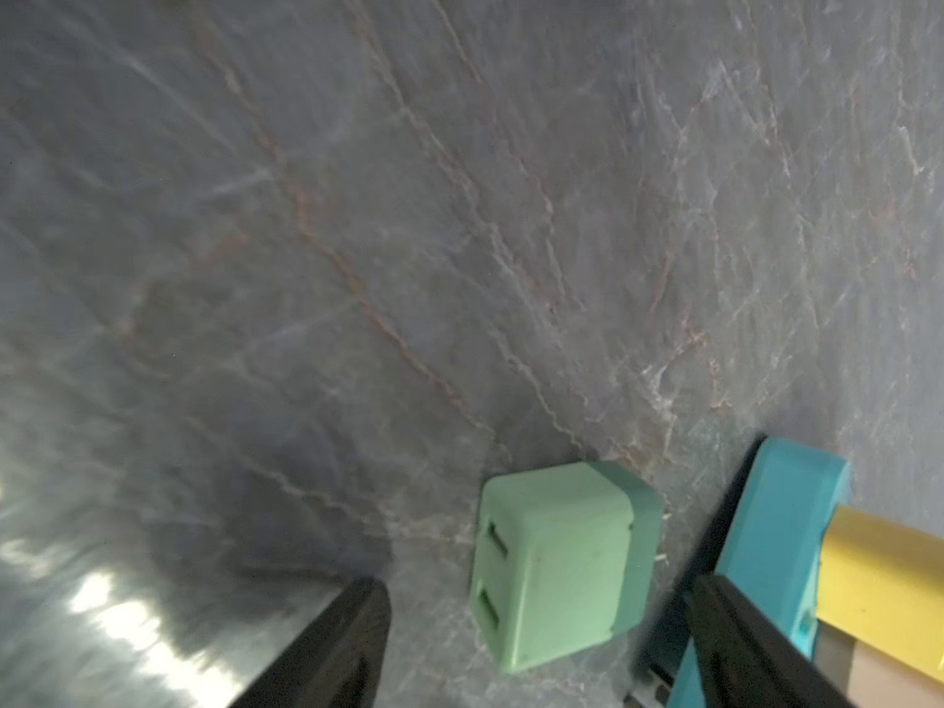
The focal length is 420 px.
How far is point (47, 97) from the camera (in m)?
0.060
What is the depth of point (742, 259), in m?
0.150
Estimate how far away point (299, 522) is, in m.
0.091
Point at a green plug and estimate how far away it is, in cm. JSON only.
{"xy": [560, 567], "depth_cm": 9.9}
